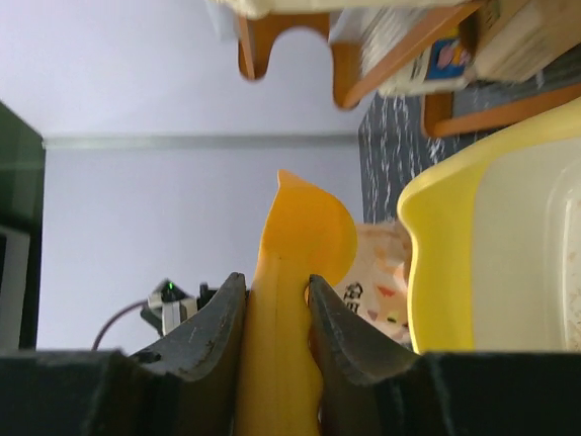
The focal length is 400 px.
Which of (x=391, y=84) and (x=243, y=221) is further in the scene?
(x=243, y=221)

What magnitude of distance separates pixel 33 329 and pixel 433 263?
110.91 inches

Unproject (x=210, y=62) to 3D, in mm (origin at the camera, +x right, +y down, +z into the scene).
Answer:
(-175, -338, 867)

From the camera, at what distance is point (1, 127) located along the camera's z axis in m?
2.05

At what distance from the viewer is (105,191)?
3.806 feet

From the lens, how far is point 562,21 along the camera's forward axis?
251 millimetres

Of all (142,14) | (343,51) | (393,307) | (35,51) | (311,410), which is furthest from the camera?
(35,51)

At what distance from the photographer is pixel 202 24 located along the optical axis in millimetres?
755

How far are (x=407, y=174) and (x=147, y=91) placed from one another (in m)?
0.65

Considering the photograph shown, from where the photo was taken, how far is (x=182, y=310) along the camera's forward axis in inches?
22.39

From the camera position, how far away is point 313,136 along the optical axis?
121.3 centimetres

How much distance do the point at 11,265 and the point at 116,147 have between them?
6.032ft

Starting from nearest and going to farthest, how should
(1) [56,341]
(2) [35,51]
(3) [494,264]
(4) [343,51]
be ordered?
(3) [494,264], (4) [343,51], (2) [35,51], (1) [56,341]

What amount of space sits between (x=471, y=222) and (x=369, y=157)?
717 mm

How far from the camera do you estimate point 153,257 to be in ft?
3.72

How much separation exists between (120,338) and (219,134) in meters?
0.65

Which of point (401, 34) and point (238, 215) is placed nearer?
point (401, 34)

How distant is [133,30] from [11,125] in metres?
1.75

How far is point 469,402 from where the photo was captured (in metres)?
0.03

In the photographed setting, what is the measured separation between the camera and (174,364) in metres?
0.07

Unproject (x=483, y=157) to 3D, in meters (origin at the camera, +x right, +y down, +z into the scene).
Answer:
(0.113, -0.036, 0.234)

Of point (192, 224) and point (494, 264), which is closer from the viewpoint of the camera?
point (494, 264)

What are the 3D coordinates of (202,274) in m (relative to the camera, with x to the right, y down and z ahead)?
(-0.251, 0.163, 1.129)
